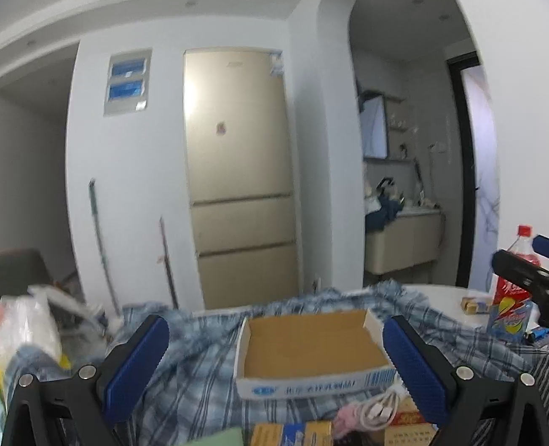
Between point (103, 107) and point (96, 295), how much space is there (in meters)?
1.35

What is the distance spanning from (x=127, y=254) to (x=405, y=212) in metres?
1.93

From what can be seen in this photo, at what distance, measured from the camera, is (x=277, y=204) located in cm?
130.8

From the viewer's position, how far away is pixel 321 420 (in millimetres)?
244

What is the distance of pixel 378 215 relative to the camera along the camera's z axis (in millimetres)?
1552

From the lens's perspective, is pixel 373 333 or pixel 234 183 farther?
pixel 234 183

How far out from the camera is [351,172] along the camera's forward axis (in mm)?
1499

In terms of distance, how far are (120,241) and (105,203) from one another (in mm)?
283

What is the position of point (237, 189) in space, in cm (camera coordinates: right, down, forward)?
(-17.7, -16.4, 124.5)

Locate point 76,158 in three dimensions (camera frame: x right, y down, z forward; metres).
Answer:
(-1.383, -0.481, 1.380)

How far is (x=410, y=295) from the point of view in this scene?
1.635 ft

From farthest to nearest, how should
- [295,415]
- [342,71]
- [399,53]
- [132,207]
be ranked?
[399,53] → [132,207] → [342,71] → [295,415]

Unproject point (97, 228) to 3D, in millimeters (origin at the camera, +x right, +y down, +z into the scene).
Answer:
(-1211, 12, 1476)

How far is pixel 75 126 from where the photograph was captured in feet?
4.42

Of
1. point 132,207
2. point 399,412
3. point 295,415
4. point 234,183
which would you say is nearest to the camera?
point 399,412

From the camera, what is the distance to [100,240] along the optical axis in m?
1.49

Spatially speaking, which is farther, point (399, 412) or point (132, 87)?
point (132, 87)

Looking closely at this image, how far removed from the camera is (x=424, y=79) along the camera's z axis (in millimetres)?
1861

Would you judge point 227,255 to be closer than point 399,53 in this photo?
Yes

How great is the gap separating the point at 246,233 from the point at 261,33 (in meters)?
1.61

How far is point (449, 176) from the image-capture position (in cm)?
182.7

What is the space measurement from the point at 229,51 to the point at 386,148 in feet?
5.06

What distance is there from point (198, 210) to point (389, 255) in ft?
4.13
